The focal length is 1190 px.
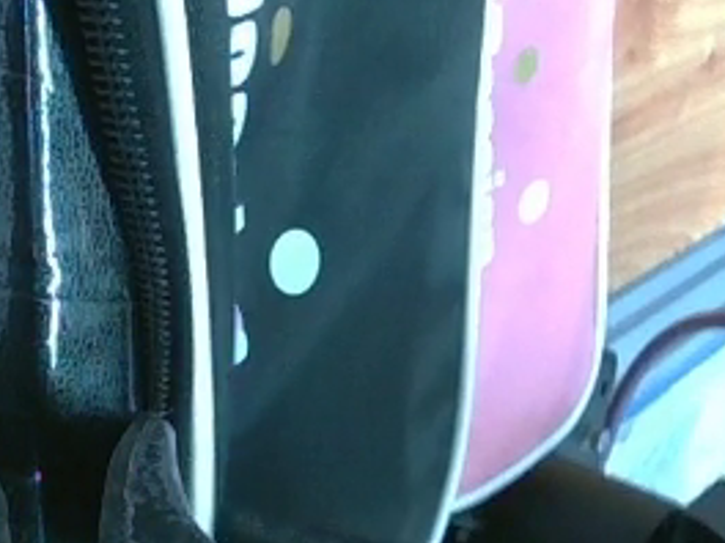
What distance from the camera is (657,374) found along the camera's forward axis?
56.9 cm

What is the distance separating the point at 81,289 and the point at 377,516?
109 millimetres

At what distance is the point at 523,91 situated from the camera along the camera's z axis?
0.965 feet

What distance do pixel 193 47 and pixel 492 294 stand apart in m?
0.193

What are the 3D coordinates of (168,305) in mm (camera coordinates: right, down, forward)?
(-22, 4, 136)

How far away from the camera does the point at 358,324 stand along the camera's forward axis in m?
0.209

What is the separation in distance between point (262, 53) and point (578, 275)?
0.197 metres

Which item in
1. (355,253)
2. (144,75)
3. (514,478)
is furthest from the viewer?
(514,478)

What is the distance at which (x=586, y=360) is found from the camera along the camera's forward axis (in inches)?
14.80

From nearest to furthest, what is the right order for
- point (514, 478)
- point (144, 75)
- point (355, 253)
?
point (144, 75) < point (355, 253) < point (514, 478)

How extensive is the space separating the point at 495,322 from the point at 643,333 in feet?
0.766

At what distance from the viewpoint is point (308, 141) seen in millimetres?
189

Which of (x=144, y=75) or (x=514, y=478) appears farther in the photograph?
(x=514, y=478)

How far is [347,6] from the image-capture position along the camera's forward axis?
0.188 metres

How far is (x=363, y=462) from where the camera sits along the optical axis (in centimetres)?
21.7

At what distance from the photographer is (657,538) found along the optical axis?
0.361 m

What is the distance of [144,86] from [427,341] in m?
0.110

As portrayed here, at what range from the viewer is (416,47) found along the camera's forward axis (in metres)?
0.207

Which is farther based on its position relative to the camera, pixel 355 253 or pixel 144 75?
pixel 355 253

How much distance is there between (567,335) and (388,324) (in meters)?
0.153

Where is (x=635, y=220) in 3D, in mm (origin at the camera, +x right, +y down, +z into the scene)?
(100, -19, 492)

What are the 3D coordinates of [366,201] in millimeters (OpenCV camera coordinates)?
(0, -12, 204)
